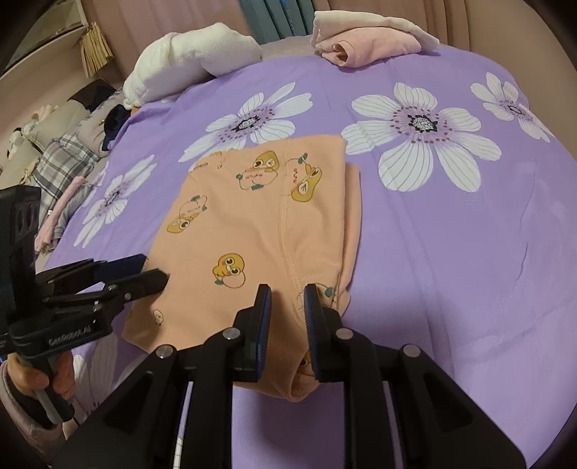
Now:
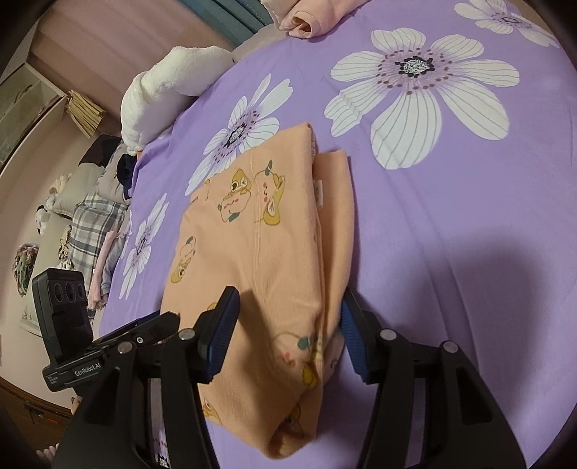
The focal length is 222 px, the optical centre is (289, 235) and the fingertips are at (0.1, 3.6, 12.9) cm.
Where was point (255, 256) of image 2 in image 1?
[281, 221]
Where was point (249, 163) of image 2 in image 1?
[284, 149]
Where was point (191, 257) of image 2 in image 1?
[199, 212]
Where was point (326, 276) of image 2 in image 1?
[343, 249]
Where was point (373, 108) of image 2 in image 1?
[383, 143]
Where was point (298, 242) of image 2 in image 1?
[330, 219]
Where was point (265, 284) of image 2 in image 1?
[293, 244]
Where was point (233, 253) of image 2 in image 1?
[253, 216]
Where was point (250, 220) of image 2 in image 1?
[276, 193]
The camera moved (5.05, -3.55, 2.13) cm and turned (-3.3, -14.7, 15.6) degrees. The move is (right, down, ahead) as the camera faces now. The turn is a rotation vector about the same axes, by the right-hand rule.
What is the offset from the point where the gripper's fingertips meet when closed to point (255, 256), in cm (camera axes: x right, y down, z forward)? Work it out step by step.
Match in image 1: (281, 221)
Lens distortion: small
Without the rotation = (281, 221) rotated by (3.3, 14.7, -15.6) degrees = (333, 203)
Disparity in x = 333 - 255 = 78 px
Pixels from centre = 333 - 289 = 44 px
Depth = (focal length * move right - pixels from centre * move ahead) / disparity = (222 * 5.05 - 44 * 2.13) / 78 = (1121.1 - 93.72) / 78 = 1027.38 / 78 = 13.2 cm
Right of the camera = (x - centre x) * depth / focal length = (255 - 289) * 13.2 / 222 = -2.0 cm
Down from the camera = (y - centre y) * depth / focal length = (256 - 235) * 13.2 / 222 = 1.2 cm
Offset = (right, down, depth) - fingertips = (-2.0, 1.2, 13.2) - (0.1, 3.6, 12.9) = (-2.1, -2.4, 0.3) cm
Would the fingertips close on that exact spot? no
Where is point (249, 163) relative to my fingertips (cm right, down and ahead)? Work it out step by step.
Match in image 1: (284, 149)
Lens distortion: small
Without the rotation = (284, 149) rotated by (3.3, 14.7, -15.6) degrees = (316, 130)
Disparity in x = 316 - 249 = 67 px
Pixels from centre = 316 - 289 = 27 px
Depth = (focal length * move right - pixels from centre * move ahead) / disparity = (222 * 5.05 - 27 * 2.13) / 67 = (1121.1 - 57.51) / 67 = 1063.59 / 67 = 15.9 cm
Right of the camera: about -3.0 cm
Down from the camera: about -5.4 cm
Offset = (right, down, depth) - fingertips = (-3.0, -5.4, 15.9) - (0.1, 3.6, 12.9) = (-3.1, -9.0, 3.0) cm
Would the fingertips close on that exact spot? no
